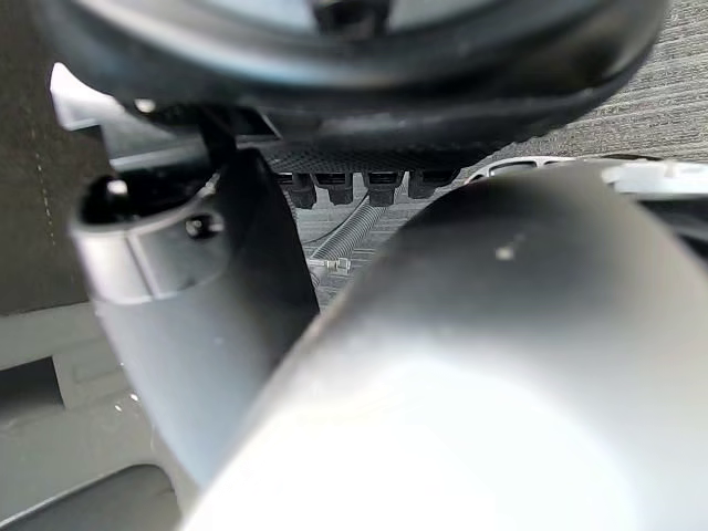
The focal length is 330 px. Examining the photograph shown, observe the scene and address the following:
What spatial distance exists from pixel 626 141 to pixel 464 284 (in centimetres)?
58.4

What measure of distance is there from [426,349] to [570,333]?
26 millimetres

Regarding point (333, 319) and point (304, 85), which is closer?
point (304, 85)

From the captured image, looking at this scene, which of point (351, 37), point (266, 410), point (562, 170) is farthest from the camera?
point (562, 170)

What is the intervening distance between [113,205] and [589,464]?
0.291 ft

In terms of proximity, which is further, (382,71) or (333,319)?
(333,319)

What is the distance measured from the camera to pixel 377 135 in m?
0.061

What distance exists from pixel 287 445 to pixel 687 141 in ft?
2.052

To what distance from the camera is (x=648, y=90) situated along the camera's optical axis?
0.455m

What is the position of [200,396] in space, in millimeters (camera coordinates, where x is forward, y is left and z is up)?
(58, 28, -22)

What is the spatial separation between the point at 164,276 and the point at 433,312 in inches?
1.87

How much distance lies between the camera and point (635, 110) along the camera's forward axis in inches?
18.46

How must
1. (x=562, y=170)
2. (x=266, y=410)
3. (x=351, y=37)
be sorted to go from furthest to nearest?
(x=562, y=170)
(x=266, y=410)
(x=351, y=37)

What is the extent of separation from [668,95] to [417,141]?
599 millimetres

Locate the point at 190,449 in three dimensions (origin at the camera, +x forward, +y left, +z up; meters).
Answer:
(0.062, 0.031, -0.033)

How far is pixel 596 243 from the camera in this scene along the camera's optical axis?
7.6 cm

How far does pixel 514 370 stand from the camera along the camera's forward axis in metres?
0.057

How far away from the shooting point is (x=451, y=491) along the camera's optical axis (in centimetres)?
5.4

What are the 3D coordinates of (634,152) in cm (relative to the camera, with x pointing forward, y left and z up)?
(47.7, -39.8, 17.4)

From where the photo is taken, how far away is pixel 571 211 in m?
0.082

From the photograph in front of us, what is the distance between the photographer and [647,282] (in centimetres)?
7.1

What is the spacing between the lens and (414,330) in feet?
0.213
